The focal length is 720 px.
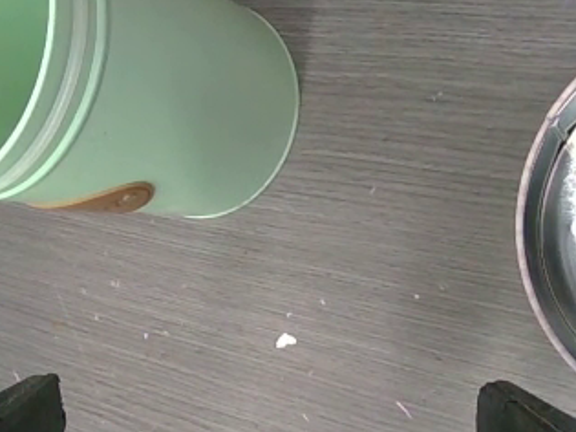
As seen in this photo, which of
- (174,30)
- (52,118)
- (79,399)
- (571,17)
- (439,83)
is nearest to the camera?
(52,118)

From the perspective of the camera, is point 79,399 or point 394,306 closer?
point 394,306

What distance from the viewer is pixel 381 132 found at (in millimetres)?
325

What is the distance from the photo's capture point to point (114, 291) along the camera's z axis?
0.388 meters

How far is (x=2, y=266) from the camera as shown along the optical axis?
16.76 inches

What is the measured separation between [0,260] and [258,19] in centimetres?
21.5

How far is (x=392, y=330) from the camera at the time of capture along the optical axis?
0.317 m

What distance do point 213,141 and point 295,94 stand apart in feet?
0.221

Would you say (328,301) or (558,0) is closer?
(558,0)

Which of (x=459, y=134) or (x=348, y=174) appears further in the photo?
(x=348, y=174)

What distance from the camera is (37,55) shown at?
30.8 centimetres

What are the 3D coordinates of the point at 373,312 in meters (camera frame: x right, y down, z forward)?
(0.039, 0.043, 0.321)

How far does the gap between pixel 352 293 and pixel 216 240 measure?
3.00 inches

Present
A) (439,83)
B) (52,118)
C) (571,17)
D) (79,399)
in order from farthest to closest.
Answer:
(79,399)
(439,83)
(571,17)
(52,118)

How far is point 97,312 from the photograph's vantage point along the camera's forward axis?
39.2cm

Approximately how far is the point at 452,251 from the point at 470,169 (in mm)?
35

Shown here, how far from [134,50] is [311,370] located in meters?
0.170

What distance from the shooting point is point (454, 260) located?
0.307m

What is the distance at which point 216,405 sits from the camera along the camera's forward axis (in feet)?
1.166

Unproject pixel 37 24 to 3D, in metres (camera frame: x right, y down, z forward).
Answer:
(-0.103, -0.077, 0.303)

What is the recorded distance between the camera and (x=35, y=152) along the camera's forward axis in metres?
0.219

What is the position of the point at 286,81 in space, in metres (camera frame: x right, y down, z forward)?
(-0.001, -0.059, 0.333)
